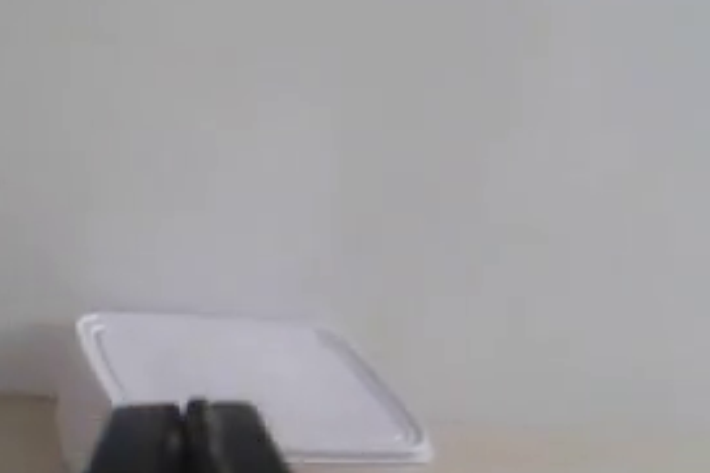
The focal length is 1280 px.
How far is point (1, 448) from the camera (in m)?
0.686
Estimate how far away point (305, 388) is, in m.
0.702
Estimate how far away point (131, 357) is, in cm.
68.4
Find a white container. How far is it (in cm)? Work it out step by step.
Pixel: (357, 448)
Endpoints: (67, 369), (431, 457)
Apparent size = sqrt((431 - 67)^2 + (457 - 369)^2) = 374 px
Physical size ≈ 19.8 cm
Distance from the camera = focal length * physical size / apparent size = 1280 * 19.8 / 374 = 67.8 cm
